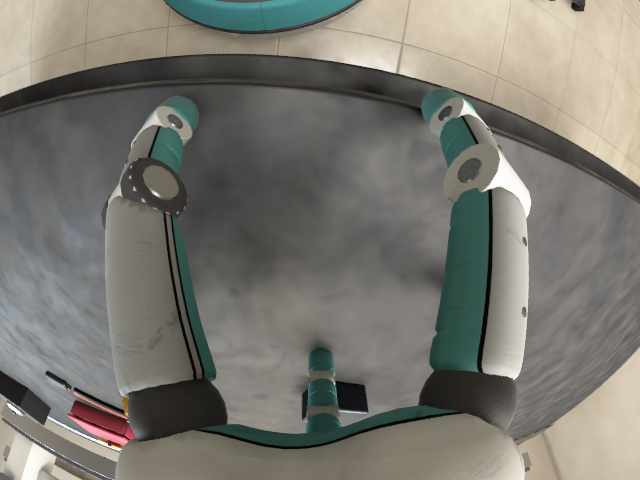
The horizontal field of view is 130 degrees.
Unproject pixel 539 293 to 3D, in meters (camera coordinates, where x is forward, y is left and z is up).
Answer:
(0.176, -0.177, -0.043)

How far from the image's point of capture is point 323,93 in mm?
102

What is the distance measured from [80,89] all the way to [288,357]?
9.86 inches

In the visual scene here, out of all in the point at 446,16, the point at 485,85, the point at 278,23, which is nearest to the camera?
the point at 278,23

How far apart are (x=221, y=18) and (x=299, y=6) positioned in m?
0.168

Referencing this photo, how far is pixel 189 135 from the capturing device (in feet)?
0.272

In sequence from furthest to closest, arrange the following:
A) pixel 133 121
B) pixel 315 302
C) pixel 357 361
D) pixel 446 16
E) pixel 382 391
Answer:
pixel 446 16, pixel 382 391, pixel 357 361, pixel 315 302, pixel 133 121

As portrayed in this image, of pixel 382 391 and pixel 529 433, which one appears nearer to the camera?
pixel 382 391

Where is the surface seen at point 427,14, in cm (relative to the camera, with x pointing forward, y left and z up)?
(59.9, -31.6, 66.4)

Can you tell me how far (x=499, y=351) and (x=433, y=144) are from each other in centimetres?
10.0

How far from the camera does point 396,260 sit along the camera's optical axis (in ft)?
0.490

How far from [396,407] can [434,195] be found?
0.835 feet

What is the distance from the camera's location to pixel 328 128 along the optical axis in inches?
4.32

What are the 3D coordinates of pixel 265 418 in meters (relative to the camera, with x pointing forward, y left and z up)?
(0.276, 0.063, -0.206)

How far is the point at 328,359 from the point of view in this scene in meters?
0.181

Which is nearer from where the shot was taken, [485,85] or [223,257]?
[223,257]

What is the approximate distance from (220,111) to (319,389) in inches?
6.14

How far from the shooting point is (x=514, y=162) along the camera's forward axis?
11.7 cm

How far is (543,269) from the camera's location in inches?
6.35

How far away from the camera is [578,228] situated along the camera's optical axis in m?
0.142

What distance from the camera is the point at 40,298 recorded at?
16.7 cm

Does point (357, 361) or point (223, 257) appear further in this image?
point (357, 361)

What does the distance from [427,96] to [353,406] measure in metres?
0.223
